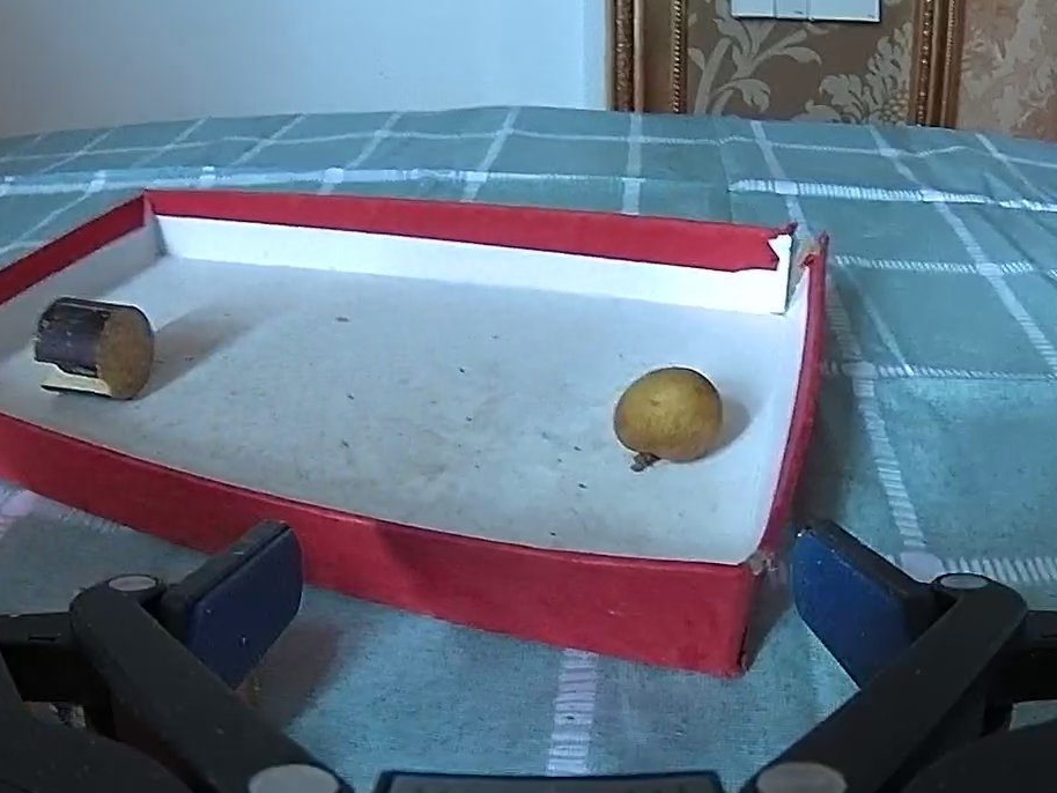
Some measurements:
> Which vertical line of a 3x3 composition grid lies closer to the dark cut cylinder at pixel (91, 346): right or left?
left
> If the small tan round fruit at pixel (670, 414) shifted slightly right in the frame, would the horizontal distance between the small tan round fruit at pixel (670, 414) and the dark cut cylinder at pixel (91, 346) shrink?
no
